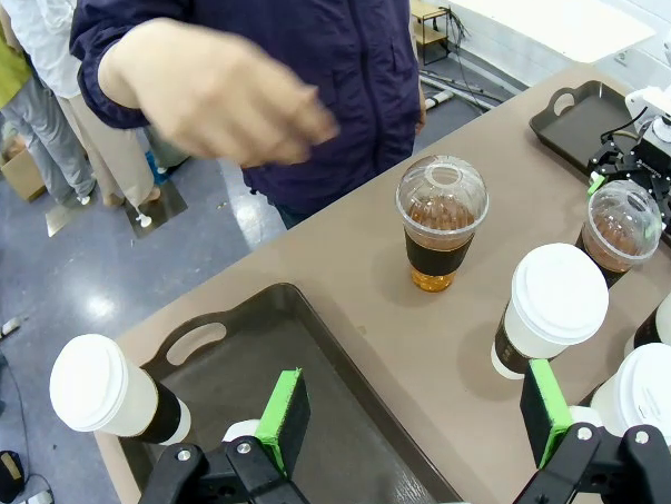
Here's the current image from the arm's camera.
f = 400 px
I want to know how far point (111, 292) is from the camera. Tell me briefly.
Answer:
Estimated at 162.5 cm.
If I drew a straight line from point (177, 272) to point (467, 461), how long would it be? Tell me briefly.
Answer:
The distance is about 150.9 cm.
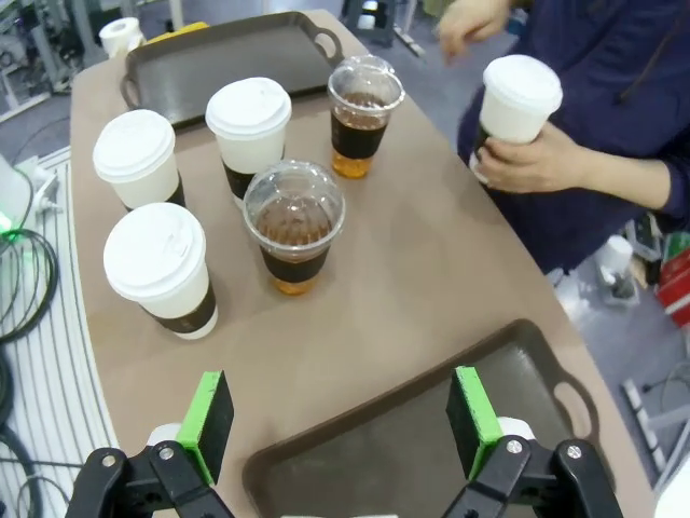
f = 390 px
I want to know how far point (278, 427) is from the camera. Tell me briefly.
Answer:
Estimated at 38.9 cm.
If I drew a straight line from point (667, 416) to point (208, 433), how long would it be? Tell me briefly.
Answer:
The distance is about 195.7 cm.
